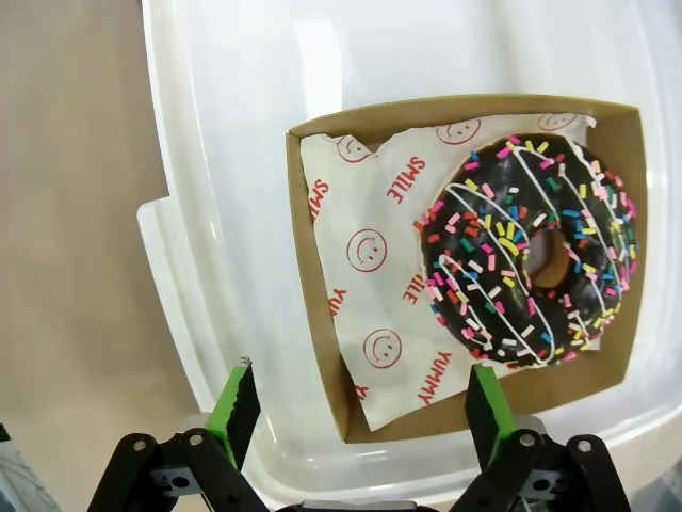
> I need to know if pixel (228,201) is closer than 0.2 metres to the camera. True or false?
true
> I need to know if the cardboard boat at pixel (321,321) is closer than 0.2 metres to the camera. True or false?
true
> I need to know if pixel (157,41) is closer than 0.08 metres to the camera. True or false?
false
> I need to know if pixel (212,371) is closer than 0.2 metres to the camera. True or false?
true
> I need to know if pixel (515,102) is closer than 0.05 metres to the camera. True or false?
false
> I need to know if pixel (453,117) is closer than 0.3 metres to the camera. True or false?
true
